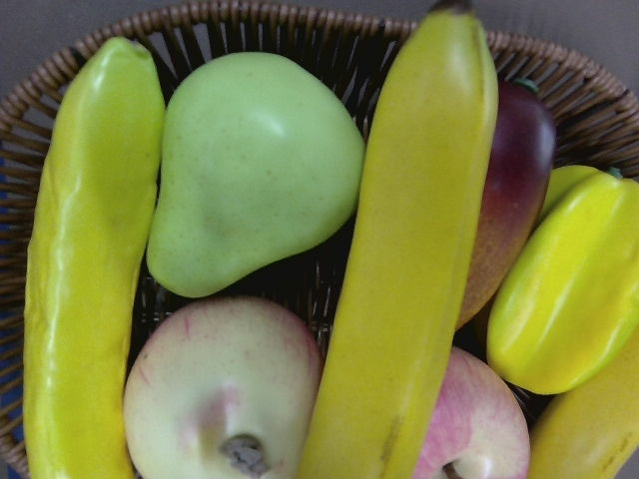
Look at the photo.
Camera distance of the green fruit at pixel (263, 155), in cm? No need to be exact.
I'd estimate 13 centimetres.
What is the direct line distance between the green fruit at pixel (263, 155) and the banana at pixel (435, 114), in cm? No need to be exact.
My estimate is 5 centimetres.
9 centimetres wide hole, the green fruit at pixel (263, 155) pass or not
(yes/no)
Yes
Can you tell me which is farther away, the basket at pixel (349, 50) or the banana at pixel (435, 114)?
The basket is deeper.
